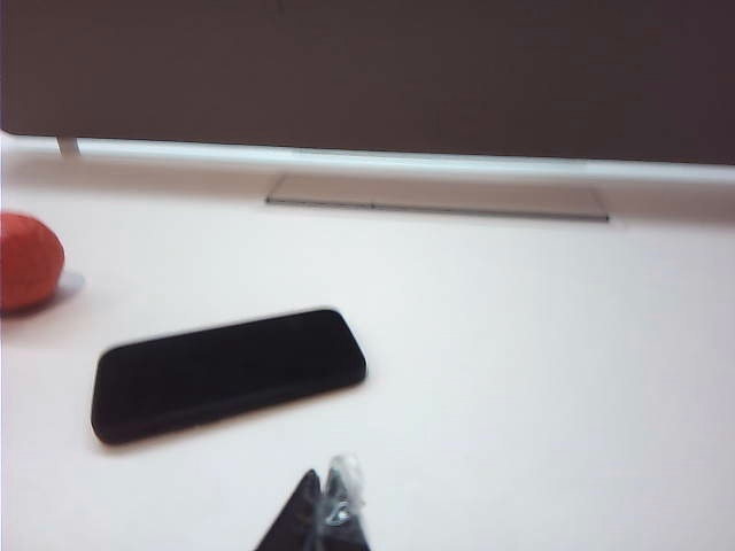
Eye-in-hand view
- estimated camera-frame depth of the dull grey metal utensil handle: Dull grey metal utensil handle not visible
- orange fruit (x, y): (25,262)
